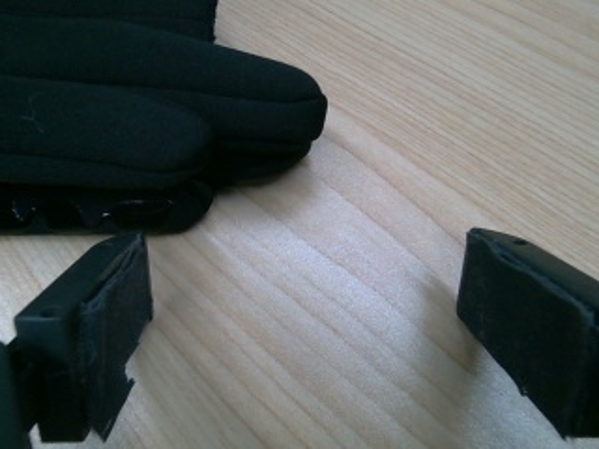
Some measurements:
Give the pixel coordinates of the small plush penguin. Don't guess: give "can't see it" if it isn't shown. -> can't see it
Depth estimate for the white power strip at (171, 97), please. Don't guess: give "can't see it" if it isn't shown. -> can't see it
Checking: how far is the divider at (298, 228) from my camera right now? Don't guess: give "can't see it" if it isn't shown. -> can't see it
